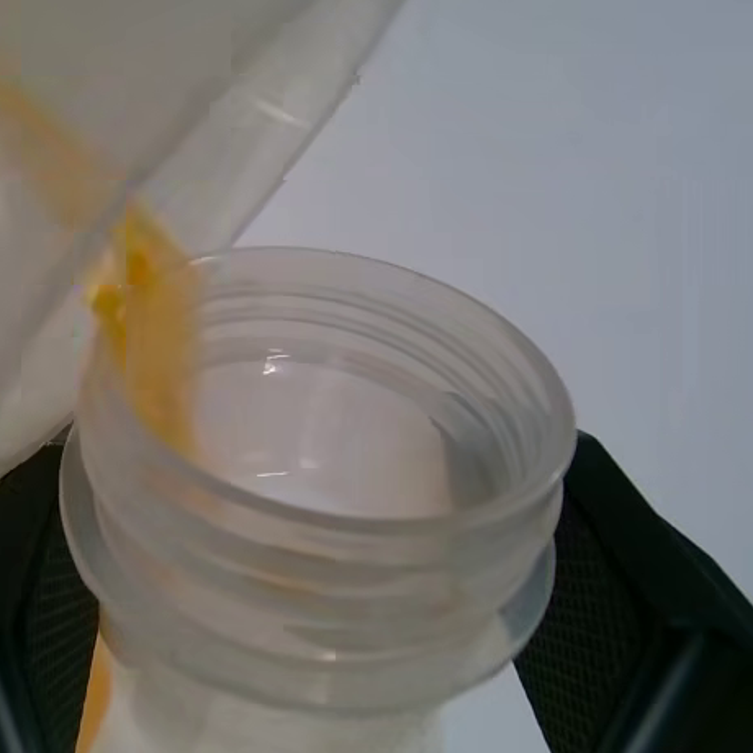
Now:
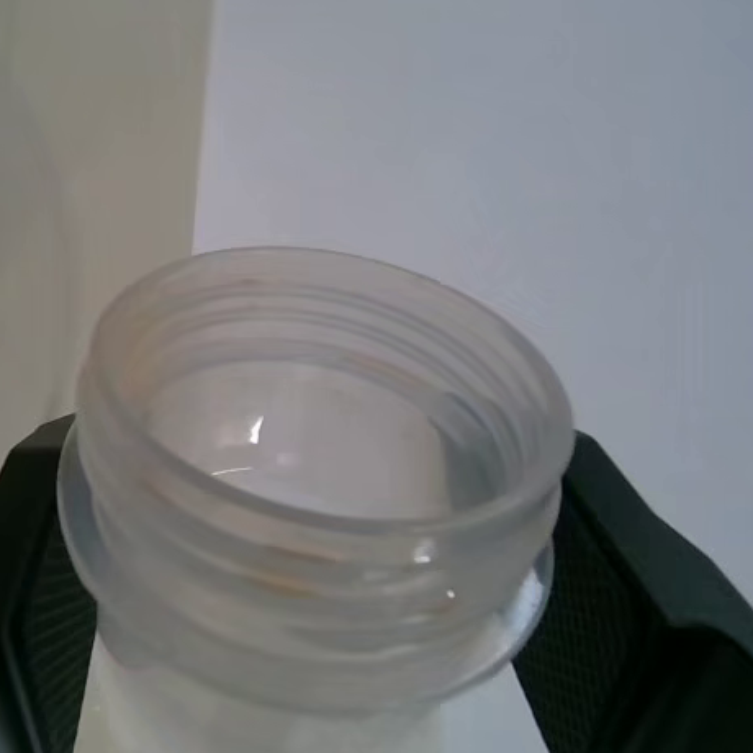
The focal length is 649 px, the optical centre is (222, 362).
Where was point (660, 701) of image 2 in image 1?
on the gripper
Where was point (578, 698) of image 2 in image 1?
on the gripper
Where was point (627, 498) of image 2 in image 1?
on the gripper
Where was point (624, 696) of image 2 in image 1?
on the gripper
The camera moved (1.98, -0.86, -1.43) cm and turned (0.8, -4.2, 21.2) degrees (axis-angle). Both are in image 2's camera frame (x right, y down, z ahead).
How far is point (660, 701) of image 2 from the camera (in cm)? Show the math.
Same point in image 1: it moves with the camera, so can't triangulate
Estimated depth ~ 6.1 cm
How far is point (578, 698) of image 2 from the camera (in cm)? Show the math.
Same point in image 1: it moves with the camera, so can't triangulate
Estimated depth ~ 6.9 cm
